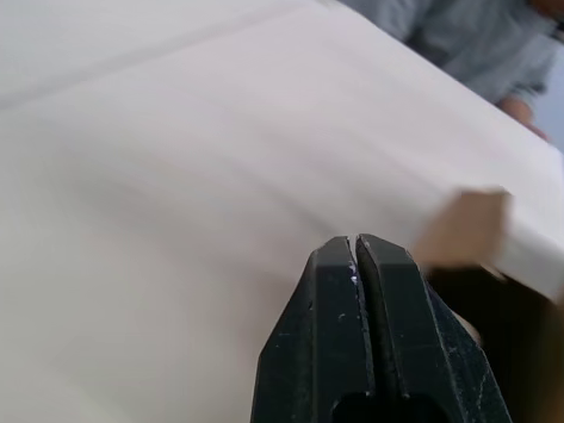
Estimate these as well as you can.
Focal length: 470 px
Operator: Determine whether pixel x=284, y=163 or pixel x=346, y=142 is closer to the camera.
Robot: pixel x=284, y=163
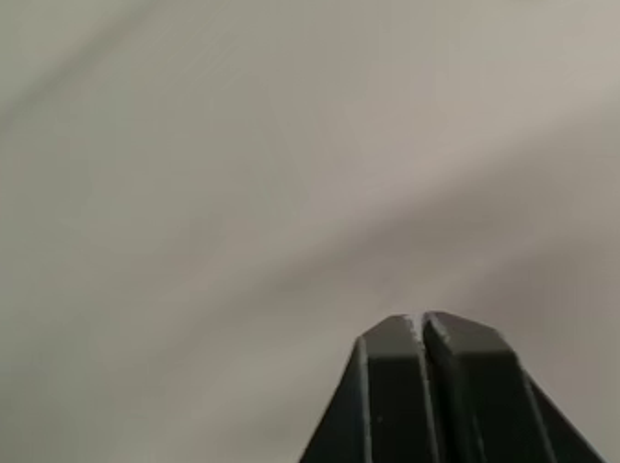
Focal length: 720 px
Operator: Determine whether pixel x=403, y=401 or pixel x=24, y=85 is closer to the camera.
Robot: pixel x=403, y=401
